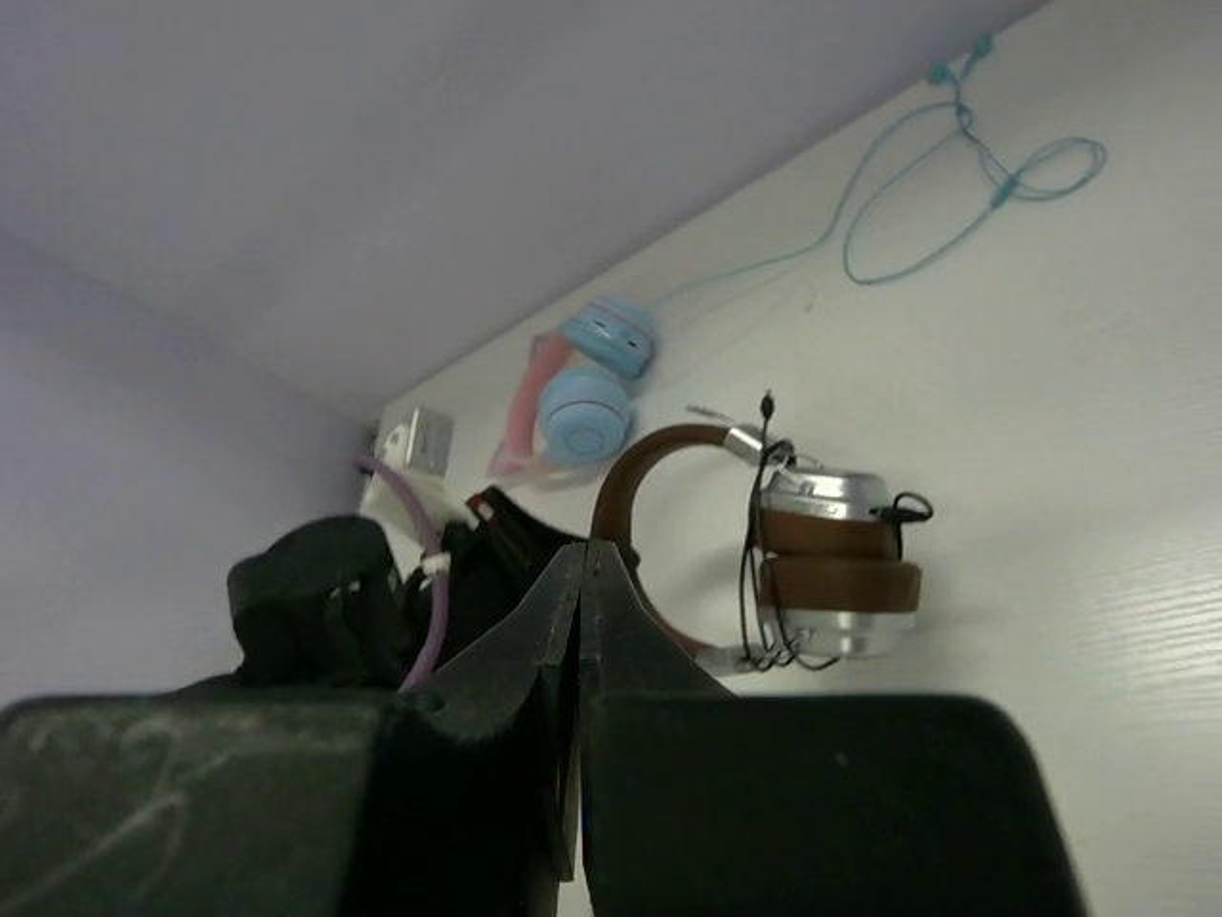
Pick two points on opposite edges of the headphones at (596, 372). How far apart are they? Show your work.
Actual size: about 15.4 cm
Endpoints: (568, 466), (619, 300)
Size in the image = sqrt((619 - 568)^2 + (466 - 300)^2) = 174 px
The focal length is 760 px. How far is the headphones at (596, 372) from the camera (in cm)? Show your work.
Distance = focal length * actual size / size in the image = 760 * 15.4 / 174 = 67.3 cm
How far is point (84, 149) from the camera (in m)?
0.73
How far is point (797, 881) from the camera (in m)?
0.03
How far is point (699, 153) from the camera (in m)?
0.71
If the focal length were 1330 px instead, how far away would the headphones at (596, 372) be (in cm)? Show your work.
Distance = focal length * actual size / size in the image = 1330 * 15.4 / 174 = 117.7 cm
